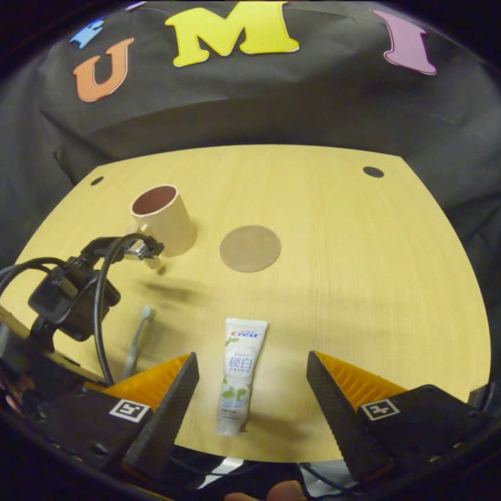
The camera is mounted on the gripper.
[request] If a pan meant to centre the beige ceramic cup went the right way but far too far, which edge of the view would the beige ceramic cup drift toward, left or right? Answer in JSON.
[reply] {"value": "right"}
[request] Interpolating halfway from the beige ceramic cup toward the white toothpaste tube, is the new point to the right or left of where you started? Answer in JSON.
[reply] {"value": "right"}
